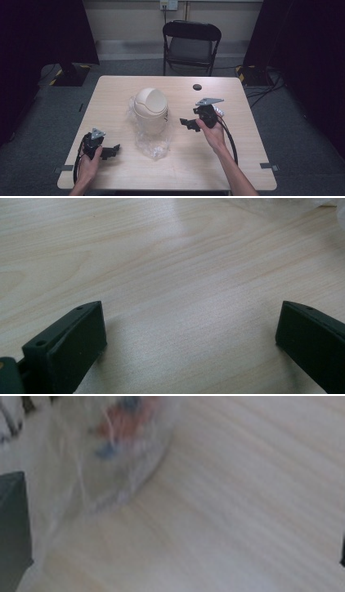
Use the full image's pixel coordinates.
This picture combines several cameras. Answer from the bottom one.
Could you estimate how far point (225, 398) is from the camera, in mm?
~281 mm
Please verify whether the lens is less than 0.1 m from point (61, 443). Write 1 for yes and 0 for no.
0
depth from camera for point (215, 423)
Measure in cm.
~26.9 cm
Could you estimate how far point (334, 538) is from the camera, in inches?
~8.6 in
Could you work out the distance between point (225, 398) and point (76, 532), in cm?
~13.5 cm
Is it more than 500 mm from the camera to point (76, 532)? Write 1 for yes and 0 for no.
0
